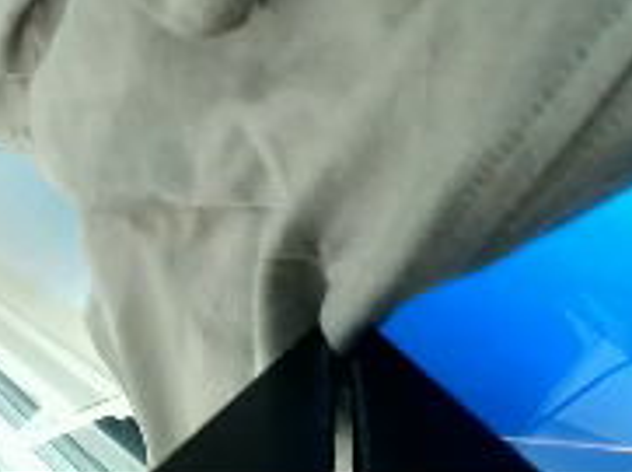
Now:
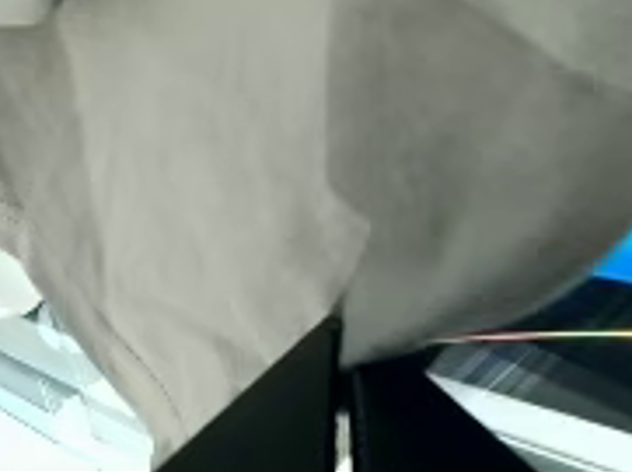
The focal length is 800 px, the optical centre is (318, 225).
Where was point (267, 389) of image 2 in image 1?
on the gripper
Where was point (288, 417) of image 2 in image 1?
on the gripper
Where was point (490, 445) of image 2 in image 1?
on the gripper
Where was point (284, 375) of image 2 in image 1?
on the gripper
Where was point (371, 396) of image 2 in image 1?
on the gripper
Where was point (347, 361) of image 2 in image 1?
on the gripper
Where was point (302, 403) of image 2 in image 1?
on the gripper
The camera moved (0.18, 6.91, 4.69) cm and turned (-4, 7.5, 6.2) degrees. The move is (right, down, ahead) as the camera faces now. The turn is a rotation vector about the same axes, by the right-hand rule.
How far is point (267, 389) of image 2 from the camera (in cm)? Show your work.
Match in image 1: it moves with the camera, so can't triangulate
Estimated depth ≈ 12.7 cm
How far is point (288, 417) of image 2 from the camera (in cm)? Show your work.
Match in image 1: it moves with the camera, so can't triangulate
Estimated depth ≈ 11.7 cm
